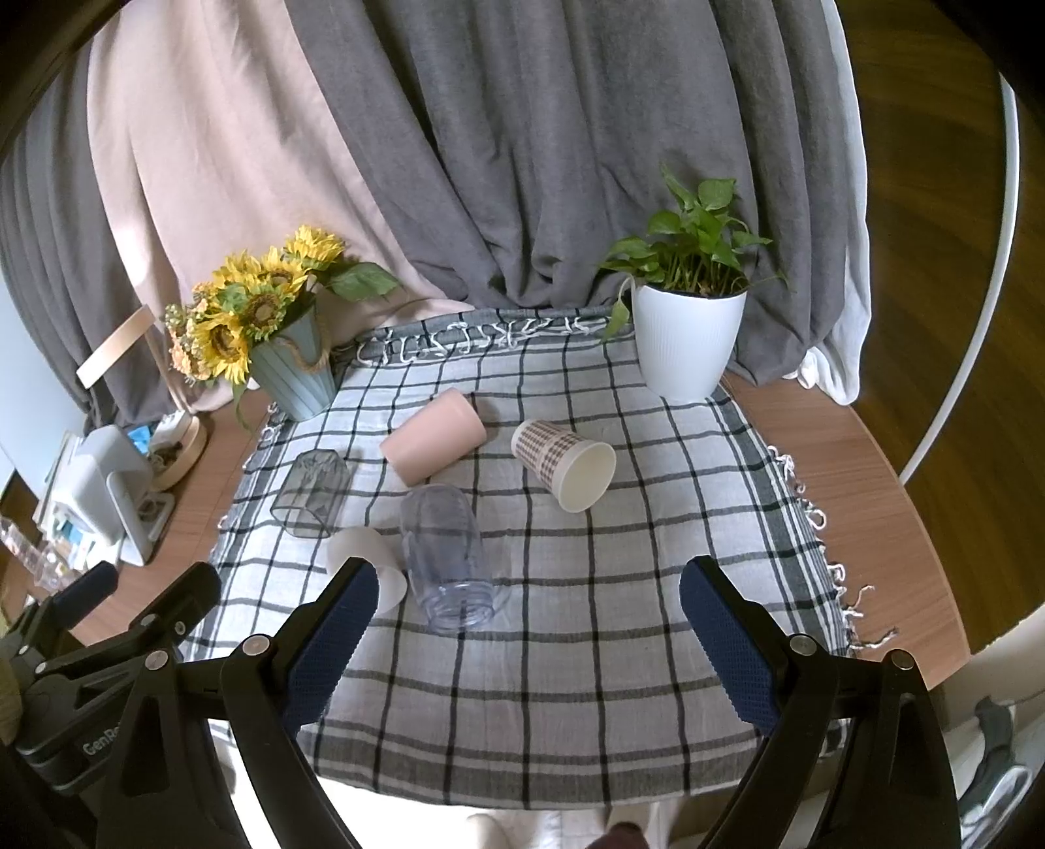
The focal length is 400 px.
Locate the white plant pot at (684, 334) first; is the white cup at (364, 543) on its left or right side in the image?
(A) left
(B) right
A
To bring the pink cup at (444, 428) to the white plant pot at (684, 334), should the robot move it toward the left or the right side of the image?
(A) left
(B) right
B
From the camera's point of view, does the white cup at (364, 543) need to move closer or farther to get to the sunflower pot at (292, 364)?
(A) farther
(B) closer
A
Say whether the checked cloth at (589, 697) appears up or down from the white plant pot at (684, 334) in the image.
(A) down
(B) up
A
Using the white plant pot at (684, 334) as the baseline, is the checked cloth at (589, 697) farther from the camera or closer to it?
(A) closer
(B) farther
A
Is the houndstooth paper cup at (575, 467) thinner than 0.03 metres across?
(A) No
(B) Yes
A
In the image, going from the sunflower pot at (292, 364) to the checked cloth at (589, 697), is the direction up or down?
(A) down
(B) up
A
